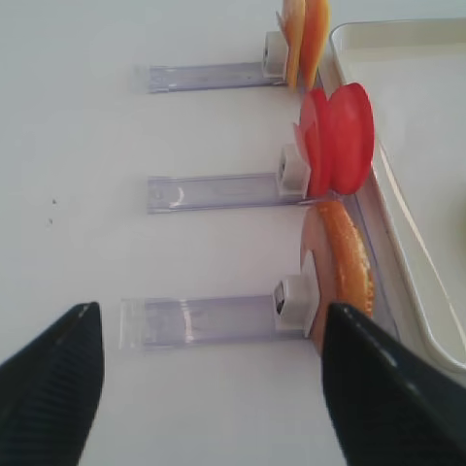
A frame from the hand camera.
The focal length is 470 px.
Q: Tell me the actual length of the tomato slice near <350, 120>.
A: It measures roughly 7.8 centimetres.
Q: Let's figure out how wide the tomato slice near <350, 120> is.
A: 2.8 centimetres or so.
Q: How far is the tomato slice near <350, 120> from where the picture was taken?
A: Looks like 33.0 centimetres.
